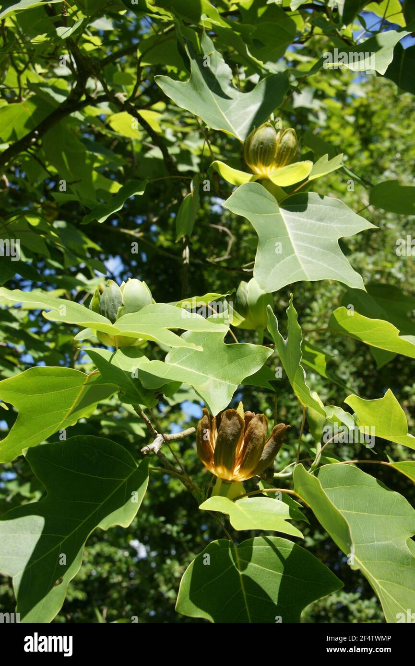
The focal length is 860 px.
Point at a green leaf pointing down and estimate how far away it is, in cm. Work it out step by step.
Pixel: (254, 582)
Endpoints: (179, 590), (337, 578)
Apparent size = √((337 - 179)² + (590 - 578)²) = 158 px
Real size ≈ 11.0 cm
Depth = focal length × real size / apparent size = 860 × 11.0 / 158 = 59.9 cm
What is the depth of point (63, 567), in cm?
57.3
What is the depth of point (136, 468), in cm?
61.2
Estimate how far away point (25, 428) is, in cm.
61.9
